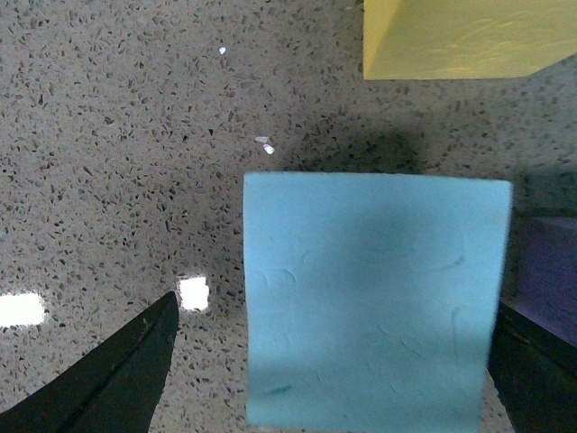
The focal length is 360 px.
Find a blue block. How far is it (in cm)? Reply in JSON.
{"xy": [374, 298], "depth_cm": 7.4}
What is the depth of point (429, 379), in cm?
7.6
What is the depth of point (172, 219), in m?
0.134
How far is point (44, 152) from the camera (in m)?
0.134
